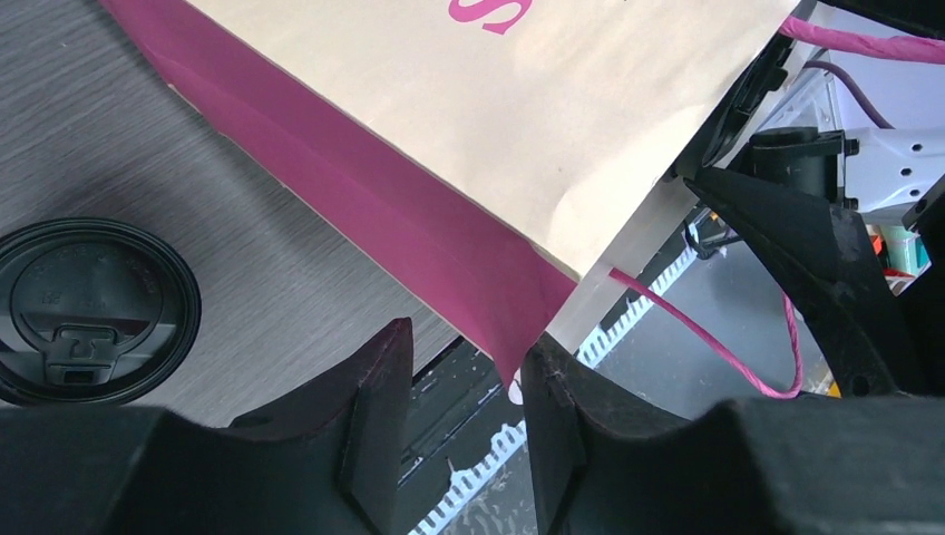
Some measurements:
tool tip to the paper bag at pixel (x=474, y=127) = 2.8 inches
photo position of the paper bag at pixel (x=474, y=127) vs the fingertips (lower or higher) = higher
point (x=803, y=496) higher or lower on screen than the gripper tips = lower
